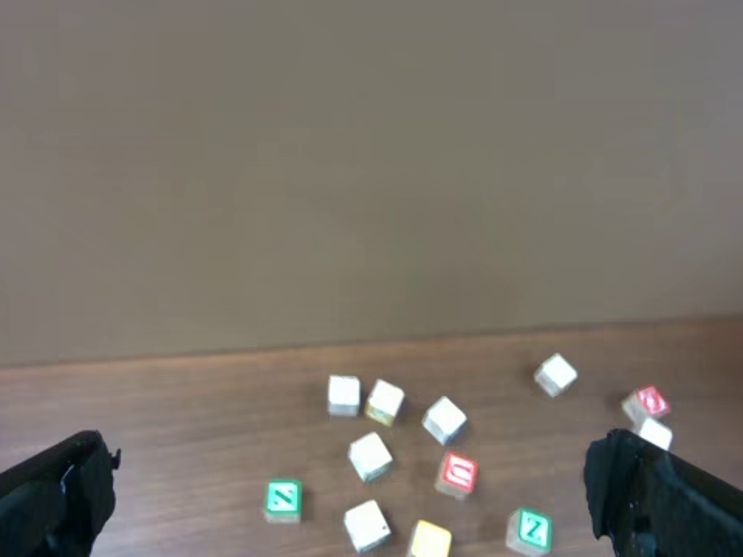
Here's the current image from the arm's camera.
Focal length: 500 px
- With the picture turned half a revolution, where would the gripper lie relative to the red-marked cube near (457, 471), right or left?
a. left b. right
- b
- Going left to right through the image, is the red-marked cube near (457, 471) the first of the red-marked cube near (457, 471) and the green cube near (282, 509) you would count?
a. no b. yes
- a
